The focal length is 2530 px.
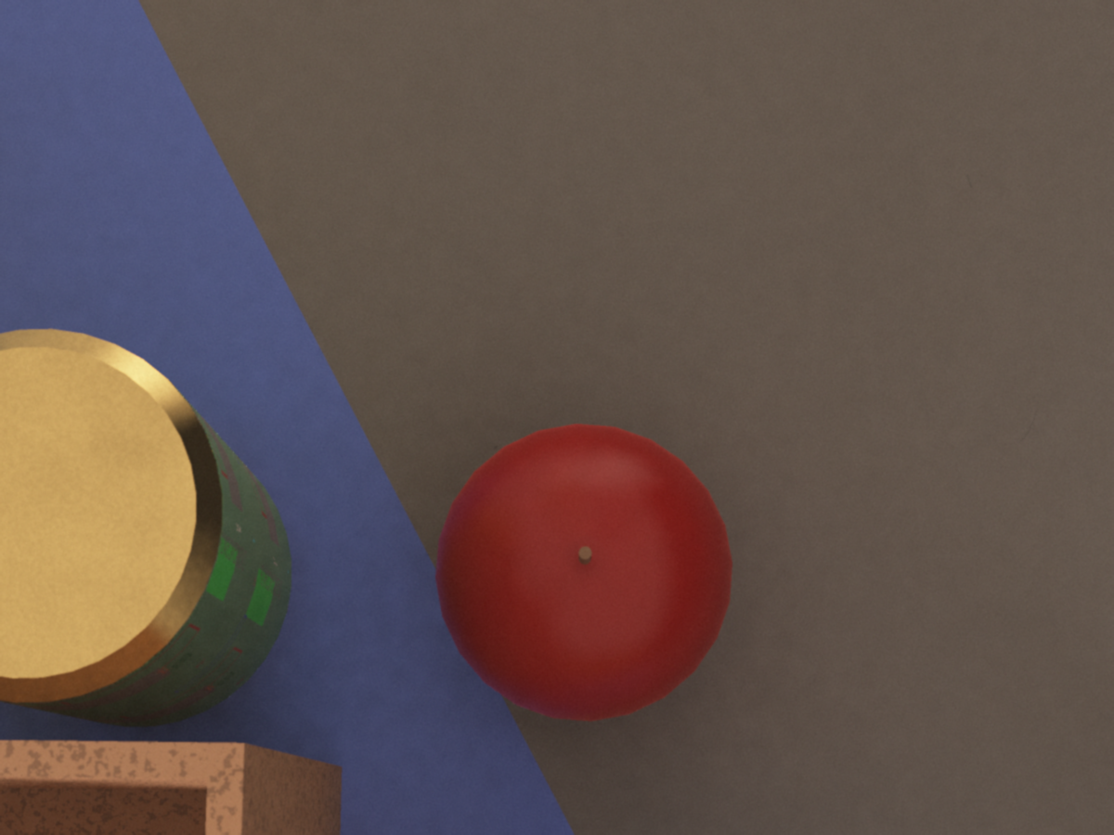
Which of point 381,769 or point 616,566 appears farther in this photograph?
point 381,769

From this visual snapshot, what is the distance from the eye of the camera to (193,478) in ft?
1.442

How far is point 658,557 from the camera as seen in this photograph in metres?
0.505

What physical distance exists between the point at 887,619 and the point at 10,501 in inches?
8.17

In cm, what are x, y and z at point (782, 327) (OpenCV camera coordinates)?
(5.1, -2.0, 56.8)

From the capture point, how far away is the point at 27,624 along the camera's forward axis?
43.5 cm

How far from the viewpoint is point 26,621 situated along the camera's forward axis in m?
0.435

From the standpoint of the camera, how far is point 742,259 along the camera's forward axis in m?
0.570

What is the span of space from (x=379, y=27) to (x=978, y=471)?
0.169 meters

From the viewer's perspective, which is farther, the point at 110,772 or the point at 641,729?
the point at 641,729

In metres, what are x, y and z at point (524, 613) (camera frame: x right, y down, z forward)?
(-0.006, 0.039, 0.504)

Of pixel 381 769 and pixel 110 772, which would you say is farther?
pixel 381 769

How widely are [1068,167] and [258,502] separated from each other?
20.2 cm

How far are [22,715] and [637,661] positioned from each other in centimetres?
14.2

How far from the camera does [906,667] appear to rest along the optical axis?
0.556 metres

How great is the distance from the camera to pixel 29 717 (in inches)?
21.82

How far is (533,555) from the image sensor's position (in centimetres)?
50.3
